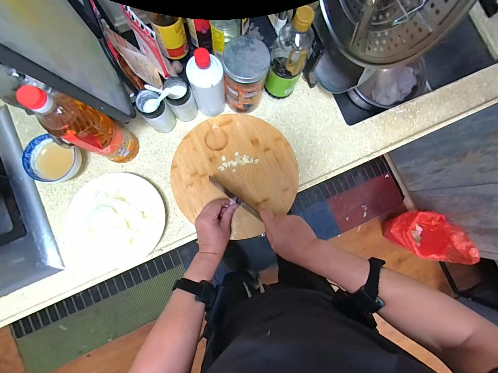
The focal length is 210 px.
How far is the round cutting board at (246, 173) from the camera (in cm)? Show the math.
Endpoints: (170, 177), (299, 177)
Actual size ~ 33.7 cm
Size in the image = 299 - 170 = 129 px
Distance = focal length * actual size / size in the image = 210 * 33.7 / 129 = 54.9 cm
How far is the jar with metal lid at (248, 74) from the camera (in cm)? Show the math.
Endpoints: (245, 35), (245, 113)
Actual size ~ 18.8 cm
Size in the image = 113 - 35 = 78 px
Distance = focal length * actual size / size in the image = 210 * 18.8 / 78 = 50.6 cm
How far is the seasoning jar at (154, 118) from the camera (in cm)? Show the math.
Endpoints: (140, 90), (171, 131)
Actual size ~ 12.3 cm
Size in the image = sqrt((171 - 140)**2 + (131 - 90)**2) = 51 px
Distance = focal length * actual size / size in the image = 210 * 12.3 / 51 = 50.6 cm
